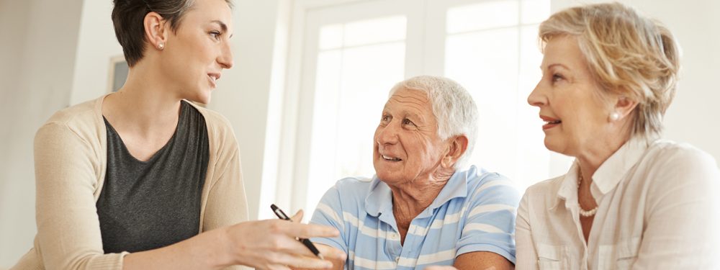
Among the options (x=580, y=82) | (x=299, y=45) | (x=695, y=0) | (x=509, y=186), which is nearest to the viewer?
(x=580, y=82)

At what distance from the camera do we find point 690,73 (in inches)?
90.4

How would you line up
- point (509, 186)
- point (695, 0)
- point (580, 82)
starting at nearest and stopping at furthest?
point (580, 82)
point (509, 186)
point (695, 0)

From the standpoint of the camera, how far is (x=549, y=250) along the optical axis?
4.46 ft

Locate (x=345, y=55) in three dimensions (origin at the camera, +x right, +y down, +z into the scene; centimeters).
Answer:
(-8, -46, 338)

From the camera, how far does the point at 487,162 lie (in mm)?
2836

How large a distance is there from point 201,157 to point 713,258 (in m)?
1.26

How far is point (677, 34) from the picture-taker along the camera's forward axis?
2.35 metres

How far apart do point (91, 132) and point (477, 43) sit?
2.00 meters

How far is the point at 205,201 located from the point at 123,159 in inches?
9.9

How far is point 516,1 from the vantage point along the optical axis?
9.40 feet

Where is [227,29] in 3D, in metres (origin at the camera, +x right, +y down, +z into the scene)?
(-0.38, -0.30, 1.67)

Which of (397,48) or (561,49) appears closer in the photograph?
(561,49)

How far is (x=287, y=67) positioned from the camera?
11.4 ft

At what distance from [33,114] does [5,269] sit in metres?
3.00

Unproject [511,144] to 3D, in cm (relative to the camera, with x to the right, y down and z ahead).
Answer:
(71, 4, 277)

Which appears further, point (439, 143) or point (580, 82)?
point (439, 143)

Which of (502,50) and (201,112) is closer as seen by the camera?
(201,112)

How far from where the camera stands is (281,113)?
345 cm

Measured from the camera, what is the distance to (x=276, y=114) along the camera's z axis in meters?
3.40

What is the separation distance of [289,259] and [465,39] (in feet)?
6.85

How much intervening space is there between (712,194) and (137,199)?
1.32 m

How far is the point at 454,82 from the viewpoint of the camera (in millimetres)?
1765
